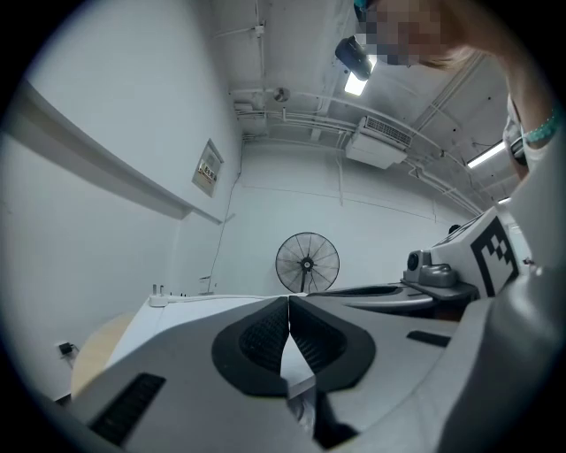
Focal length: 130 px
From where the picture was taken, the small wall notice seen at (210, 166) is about 135.9 cm away.
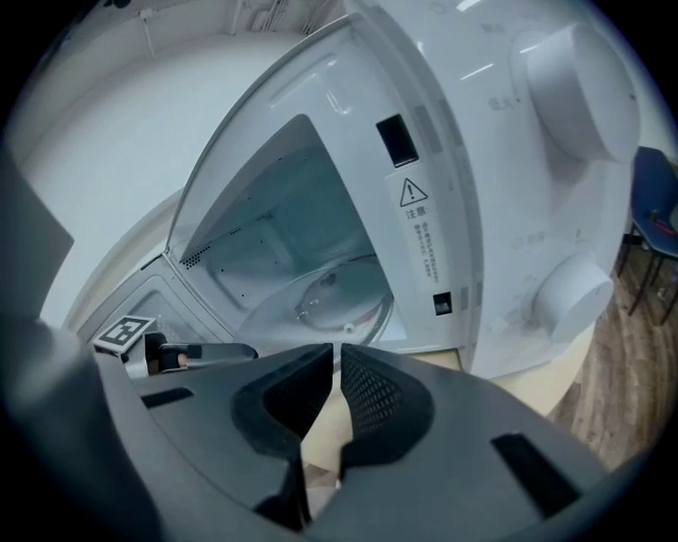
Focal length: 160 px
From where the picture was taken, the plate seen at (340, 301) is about 22.7 cm away.
